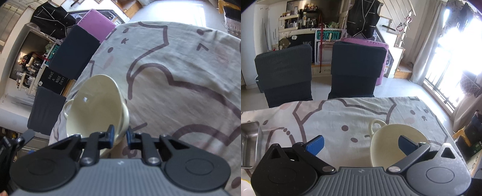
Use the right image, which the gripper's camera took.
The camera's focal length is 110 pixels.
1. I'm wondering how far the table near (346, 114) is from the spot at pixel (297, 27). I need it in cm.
174.0 centimeters.
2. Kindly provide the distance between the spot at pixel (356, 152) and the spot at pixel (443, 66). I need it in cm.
273.9 centimeters.
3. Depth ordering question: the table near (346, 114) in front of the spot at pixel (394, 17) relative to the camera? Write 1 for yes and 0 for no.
1
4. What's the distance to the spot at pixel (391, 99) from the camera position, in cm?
45.6 centimeters.
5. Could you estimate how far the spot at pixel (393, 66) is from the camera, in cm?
212.6 centimeters.
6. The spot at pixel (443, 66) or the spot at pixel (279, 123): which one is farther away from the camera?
The spot at pixel (443, 66).
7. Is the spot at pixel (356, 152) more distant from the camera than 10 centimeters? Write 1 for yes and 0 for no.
1
